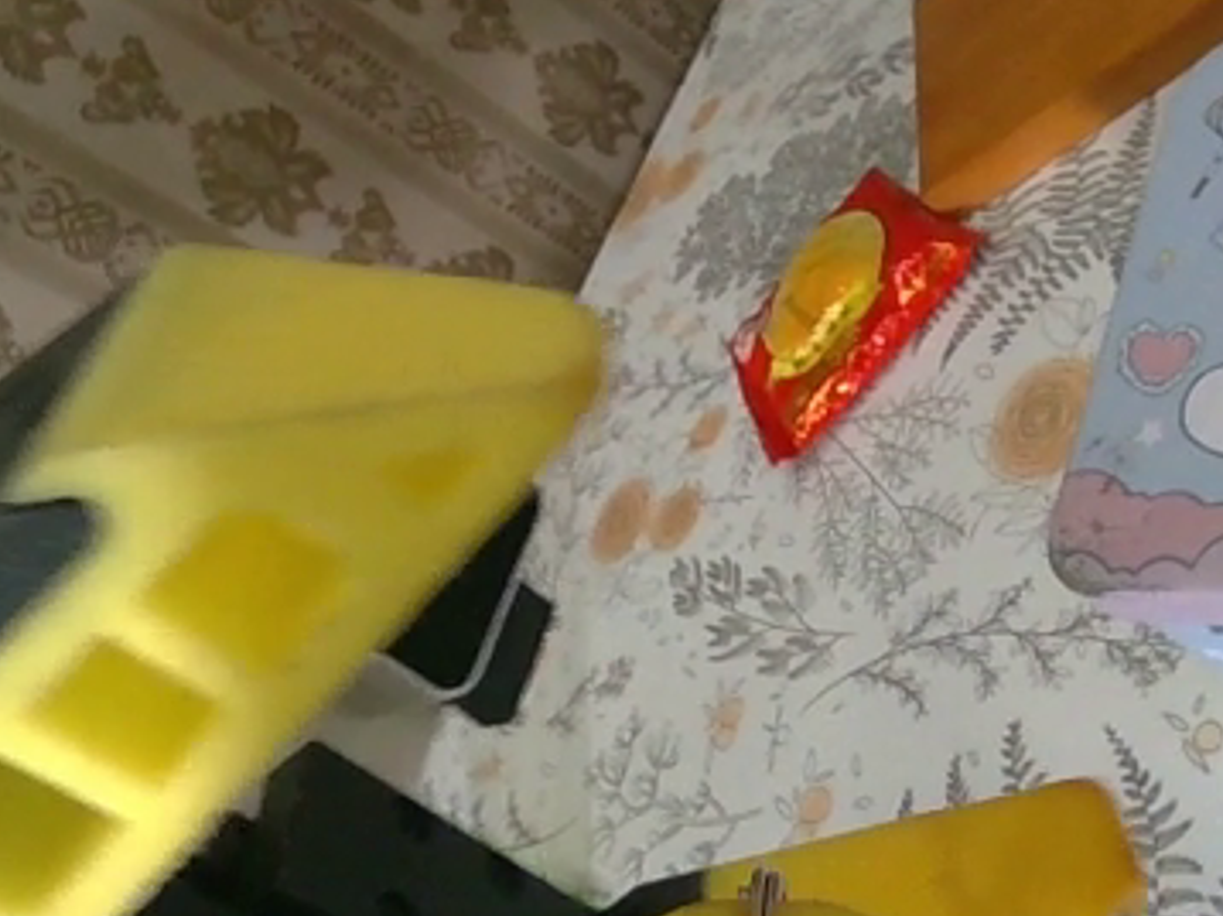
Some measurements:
The length of the red-and-yellow packet at (x=886, y=261) is what?

9.4 centimeters.

